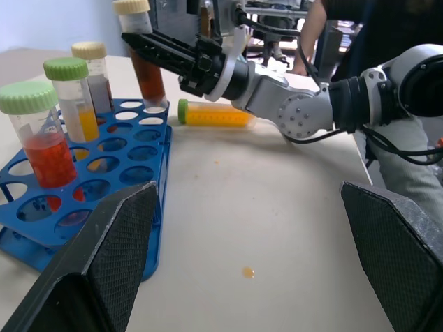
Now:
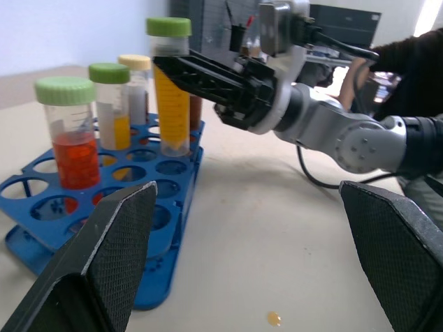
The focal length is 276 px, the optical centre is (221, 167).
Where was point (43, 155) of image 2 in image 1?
[15, 158]
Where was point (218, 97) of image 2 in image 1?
moved
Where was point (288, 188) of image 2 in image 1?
[255, 156]
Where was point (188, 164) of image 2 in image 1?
[158, 148]
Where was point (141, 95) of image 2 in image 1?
[102, 83]
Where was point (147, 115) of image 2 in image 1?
[111, 101]
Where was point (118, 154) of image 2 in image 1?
[89, 146]
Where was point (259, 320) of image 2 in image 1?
[236, 275]
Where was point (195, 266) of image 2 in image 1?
[177, 239]
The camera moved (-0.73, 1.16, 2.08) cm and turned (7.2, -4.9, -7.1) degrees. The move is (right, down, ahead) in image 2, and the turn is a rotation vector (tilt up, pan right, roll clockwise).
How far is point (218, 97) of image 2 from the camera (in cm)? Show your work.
Match in image 1: it moved, so can't triangulate
Depth by eye ≈ 22.5 cm
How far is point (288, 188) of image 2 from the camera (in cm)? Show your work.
Match in image 1: (255, 156)
Lens distortion: small
With the camera's turn undone = (255, 156) rotated by (-7.2, 4.9, 7.1) degrees = (278, 197)
Shift in x = 278 − 288 = -10 px
Pixels from centre = 278 − 221 = 57 px
Depth = (focal length × move right − pixels from centre × move ahead) / shift = (276 × (-0.73) − 57 × 2.08) / (-10) = (-201.48 − 118.56) / (-10) = -320.04 / (-10) = 32.0 cm
